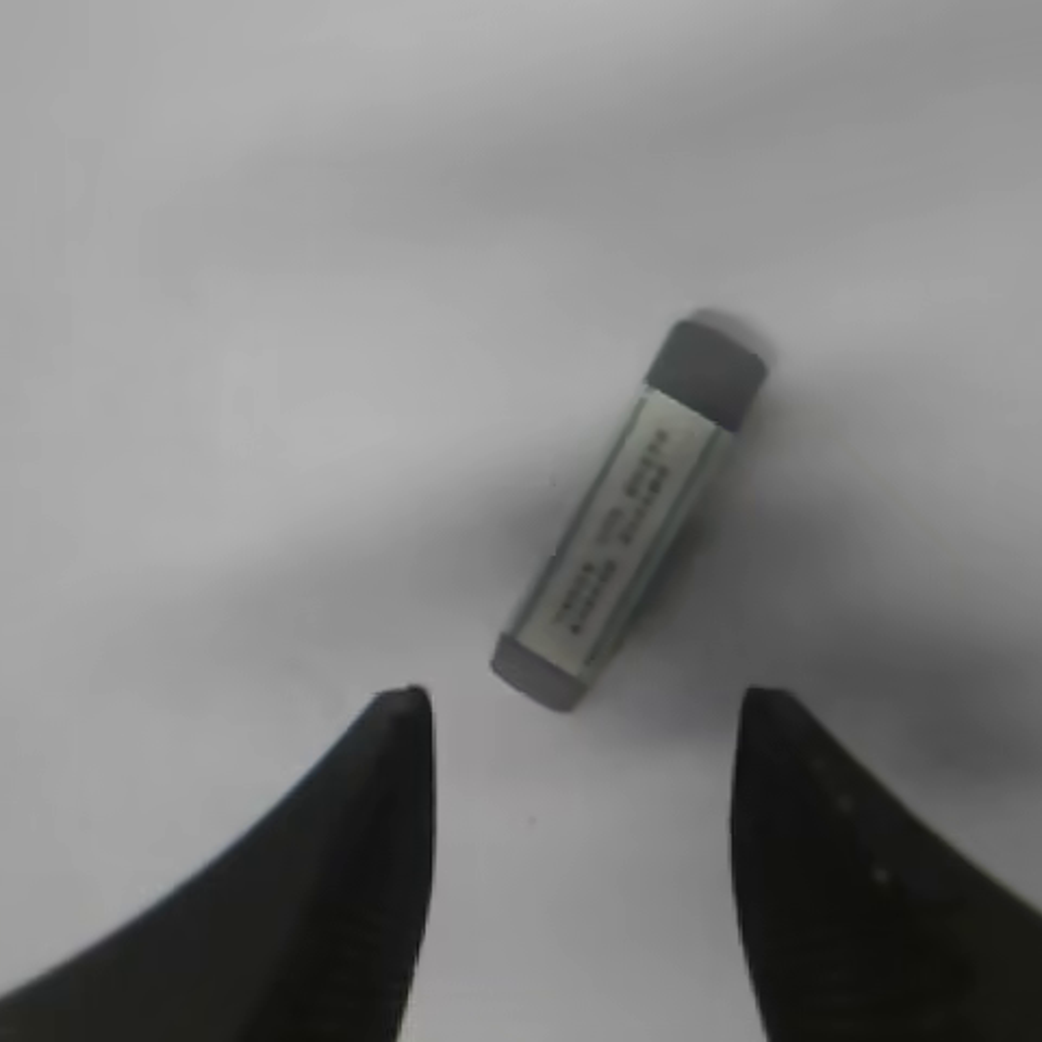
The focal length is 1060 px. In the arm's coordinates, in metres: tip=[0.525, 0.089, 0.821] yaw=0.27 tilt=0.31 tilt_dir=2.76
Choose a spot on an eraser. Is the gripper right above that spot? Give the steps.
Eraser: at (630, 511)
Where the gripper would land: (652, 654)
Error right in the image ≈ -0.003 m
Error up in the image ≈ 0.025 m
Image right, in the arm's axes = (cos(yaw), sin(yaw)) = (cos(0.27), sin(0.27)) = (0.964, 0.267)
Image up, in the arm's axes = (-sin(yaw), cos(yaw)) = (-0.267, 0.964)
Move = error right × image right + error up × image up = -0.003 × (0.964, 0.267) + 0.025 × (-0.267, 0.964) = (-0.010, 0.023) m
Target = tip + move = (0.525, 0.089) + (-0.010, 0.023) = (0.515, 0.112) m
Distance to move = √((-0.010)² + 0.023²) = 0.025 m
Lined up (within 0.02 m)? 0.025 ≥ 0.02, so no
